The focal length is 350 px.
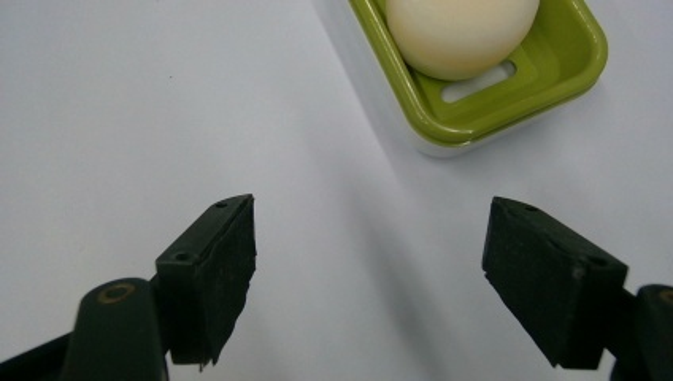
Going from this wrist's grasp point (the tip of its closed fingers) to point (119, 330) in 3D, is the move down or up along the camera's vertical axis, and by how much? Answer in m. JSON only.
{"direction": "down", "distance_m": 0.016}

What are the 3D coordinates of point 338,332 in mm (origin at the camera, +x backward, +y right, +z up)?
(-170, 1, -70)

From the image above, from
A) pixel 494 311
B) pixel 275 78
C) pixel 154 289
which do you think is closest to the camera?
pixel 154 289

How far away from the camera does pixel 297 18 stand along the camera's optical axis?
0.197 m

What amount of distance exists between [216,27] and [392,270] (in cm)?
16.9

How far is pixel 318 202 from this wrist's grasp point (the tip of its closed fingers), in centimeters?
7.0

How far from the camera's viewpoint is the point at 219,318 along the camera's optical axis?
7.4 centimetres

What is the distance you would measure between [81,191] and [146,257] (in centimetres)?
5.5

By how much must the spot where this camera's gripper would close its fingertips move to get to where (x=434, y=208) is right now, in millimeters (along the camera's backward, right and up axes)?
(-63, 41, -3)

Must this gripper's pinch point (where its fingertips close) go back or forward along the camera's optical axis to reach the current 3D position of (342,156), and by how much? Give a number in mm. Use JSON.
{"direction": "forward", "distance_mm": 71}

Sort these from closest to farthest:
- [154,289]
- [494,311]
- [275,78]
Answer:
[154,289], [494,311], [275,78]

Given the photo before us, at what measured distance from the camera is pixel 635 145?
174 millimetres

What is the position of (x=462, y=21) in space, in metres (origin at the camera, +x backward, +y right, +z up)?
(-0.144, 0.053, 0.071)

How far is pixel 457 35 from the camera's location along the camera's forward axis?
145mm

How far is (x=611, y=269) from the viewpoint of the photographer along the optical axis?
0.064 m

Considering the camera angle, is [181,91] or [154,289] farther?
[181,91]

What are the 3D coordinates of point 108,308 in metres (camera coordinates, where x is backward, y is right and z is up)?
(-0.061, -0.040, -0.021)

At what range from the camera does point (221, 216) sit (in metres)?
0.084

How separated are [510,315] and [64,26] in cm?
30.0

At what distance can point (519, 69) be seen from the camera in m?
0.176

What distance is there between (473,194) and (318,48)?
0.116m

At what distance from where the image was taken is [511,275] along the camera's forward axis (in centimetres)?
8.6

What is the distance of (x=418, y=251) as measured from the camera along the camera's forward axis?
0.568 feet

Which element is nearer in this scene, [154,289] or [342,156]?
[154,289]

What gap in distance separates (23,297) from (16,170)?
0.235 feet

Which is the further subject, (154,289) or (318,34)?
(318,34)

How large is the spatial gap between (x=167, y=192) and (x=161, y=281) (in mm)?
136
